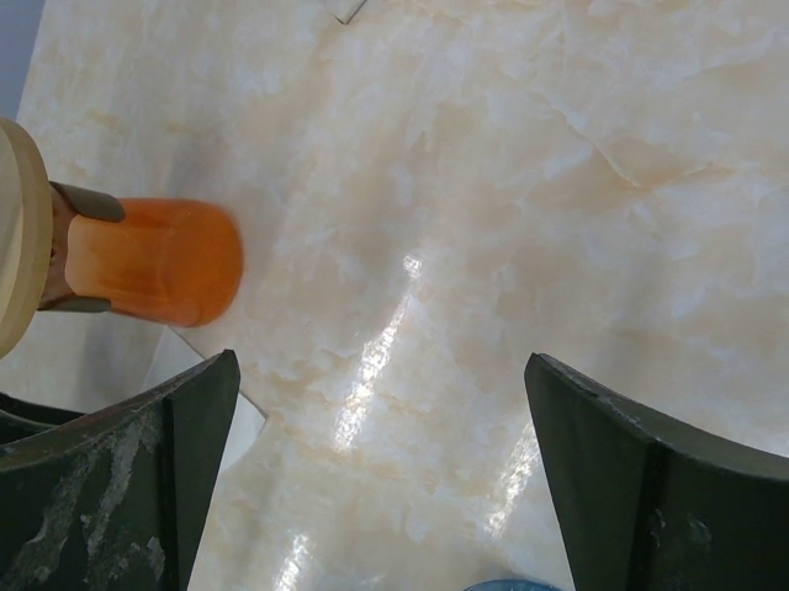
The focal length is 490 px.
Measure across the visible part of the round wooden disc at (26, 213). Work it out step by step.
Actual size ~ 9.2 cm
Edge pixels: (26, 133), (26, 328)
Apparent size = 328 - 133 = 195 px
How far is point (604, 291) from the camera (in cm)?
22.0
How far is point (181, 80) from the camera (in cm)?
36.6
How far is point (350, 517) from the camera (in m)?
0.28
